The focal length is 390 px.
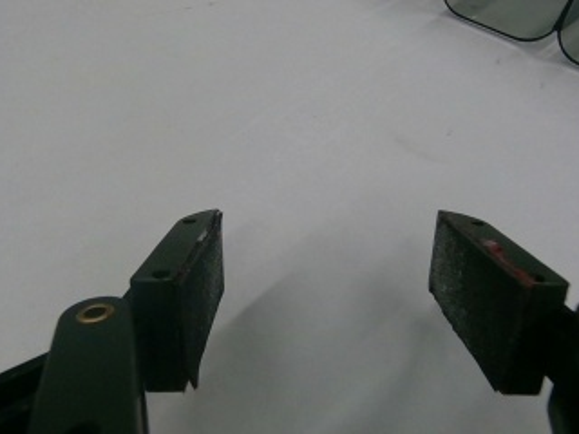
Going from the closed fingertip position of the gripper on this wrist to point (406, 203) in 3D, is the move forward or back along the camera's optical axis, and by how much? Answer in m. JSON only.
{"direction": "forward", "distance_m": 0.022}

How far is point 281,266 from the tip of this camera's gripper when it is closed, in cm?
1.9

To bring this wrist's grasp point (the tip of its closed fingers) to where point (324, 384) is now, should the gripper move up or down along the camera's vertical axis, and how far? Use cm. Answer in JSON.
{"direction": "down", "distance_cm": 3.7}

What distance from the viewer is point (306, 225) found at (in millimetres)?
133

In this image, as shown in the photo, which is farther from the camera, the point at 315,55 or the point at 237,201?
the point at 315,55

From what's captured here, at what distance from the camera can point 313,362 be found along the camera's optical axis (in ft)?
0.35

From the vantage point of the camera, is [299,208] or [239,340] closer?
[239,340]

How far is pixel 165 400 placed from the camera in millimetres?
104

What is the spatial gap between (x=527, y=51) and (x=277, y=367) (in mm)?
179

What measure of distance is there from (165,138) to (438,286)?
0.12 metres

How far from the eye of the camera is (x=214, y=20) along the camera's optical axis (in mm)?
213

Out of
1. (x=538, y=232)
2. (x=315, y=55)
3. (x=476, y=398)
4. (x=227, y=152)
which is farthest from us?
(x=315, y=55)

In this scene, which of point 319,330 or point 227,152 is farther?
point 227,152

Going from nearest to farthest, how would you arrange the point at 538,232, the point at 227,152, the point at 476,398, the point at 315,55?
the point at 476,398
the point at 538,232
the point at 227,152
the point at 315,55

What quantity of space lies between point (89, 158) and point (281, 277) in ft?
0.32

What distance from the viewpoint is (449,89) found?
0.552 feet

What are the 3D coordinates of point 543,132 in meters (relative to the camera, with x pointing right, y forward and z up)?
(0.098, 0.150, 0.032)

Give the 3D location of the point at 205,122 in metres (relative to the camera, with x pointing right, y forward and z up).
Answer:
(-0.036, 0.167, 0.040)

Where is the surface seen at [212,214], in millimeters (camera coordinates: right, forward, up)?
(-19, 96, 1)

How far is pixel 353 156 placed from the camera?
0.491ft

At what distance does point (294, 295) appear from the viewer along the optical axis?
4.68 inches

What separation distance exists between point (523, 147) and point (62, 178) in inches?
7.00

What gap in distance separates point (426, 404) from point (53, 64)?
22.4 centimetres

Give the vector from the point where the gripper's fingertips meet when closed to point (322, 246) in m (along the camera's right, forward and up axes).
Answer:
(0.001, 0.014, -0.002)

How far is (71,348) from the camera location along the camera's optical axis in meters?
0.06

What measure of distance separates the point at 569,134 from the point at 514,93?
0.093ft

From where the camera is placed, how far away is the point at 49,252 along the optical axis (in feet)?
0.44
